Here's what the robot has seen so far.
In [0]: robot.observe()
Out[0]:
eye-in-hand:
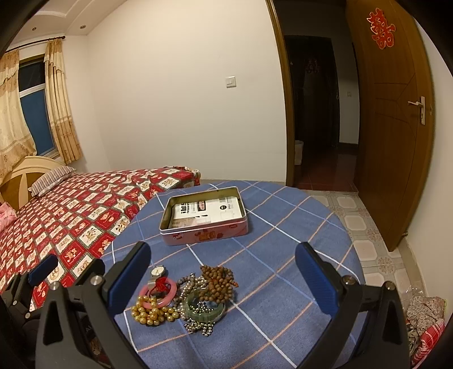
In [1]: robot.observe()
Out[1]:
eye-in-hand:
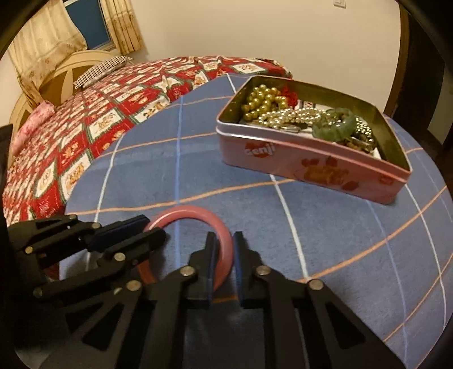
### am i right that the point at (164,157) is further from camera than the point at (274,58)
no

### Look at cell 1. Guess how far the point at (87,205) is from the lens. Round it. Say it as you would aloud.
sixteen centimetres

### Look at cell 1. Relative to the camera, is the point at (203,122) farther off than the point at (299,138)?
yes

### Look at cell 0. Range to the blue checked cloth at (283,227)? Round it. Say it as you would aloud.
thirty-eight centimetres

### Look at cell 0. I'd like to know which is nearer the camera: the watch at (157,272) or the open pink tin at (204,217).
the watch

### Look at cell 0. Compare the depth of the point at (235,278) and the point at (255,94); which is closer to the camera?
the point at (235,278)

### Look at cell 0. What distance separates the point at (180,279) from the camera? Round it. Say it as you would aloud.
twenty-nine centimetres

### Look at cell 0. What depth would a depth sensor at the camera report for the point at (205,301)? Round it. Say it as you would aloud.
twenty-six centimetres

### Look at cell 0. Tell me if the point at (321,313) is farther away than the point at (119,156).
no

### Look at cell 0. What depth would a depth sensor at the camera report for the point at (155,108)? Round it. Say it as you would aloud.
one hundred fifty-nine centimetres

